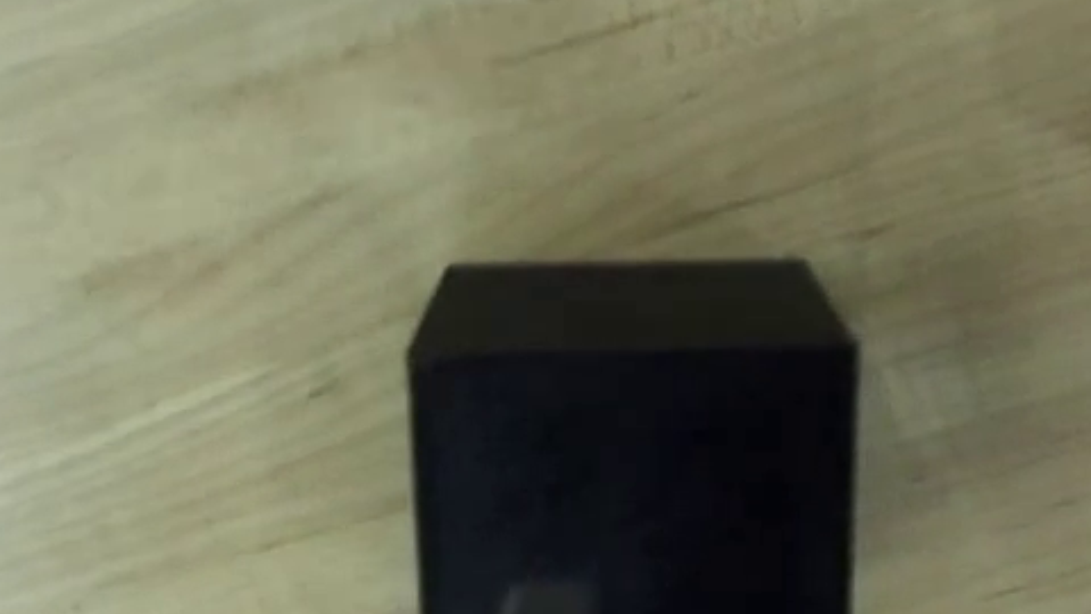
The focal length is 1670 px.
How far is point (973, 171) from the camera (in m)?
0.306
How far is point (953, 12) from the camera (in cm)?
29.7
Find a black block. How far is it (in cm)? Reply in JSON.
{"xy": [628, 387], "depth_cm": 24.3}
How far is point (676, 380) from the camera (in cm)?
24.3
